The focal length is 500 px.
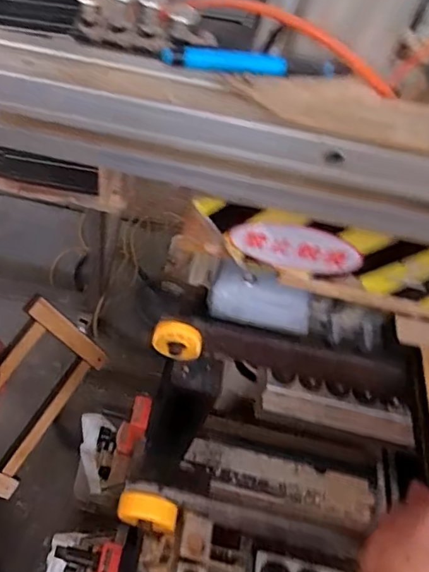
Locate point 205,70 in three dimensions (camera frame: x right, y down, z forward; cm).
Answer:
(-0.7, -14.5, 31.6)

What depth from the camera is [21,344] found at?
649 millimetres

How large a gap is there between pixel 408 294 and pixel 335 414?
251 millimetres

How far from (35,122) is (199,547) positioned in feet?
1.214

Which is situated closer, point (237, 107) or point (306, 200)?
point (237, 107)

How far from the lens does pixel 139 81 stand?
311mm

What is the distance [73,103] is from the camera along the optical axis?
319 mm

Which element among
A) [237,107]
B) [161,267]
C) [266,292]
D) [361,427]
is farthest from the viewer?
[161,267]

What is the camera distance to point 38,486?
1.369 m

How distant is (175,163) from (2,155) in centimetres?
68.5

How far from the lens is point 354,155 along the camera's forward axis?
0.332 m

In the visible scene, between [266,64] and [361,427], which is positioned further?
[361,427]

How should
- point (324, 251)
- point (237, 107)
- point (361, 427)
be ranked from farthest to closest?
1. point (361, 427)
2. point (324, 251)
3. point (237, 107)

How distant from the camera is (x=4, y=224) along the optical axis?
182.8cm

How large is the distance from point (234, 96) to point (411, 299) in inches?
9.71

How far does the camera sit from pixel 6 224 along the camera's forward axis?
182.8 centimetres

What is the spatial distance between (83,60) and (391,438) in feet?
1.853

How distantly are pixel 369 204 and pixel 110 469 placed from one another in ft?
3.368

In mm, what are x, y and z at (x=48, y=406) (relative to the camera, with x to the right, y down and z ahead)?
(-256, 176, 759)

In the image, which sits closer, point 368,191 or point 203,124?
point 203,124

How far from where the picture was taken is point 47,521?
52.56 inches

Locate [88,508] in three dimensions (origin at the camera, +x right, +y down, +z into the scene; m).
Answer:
(-0.342, 0.569, 1.359)

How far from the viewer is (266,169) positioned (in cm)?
35.4
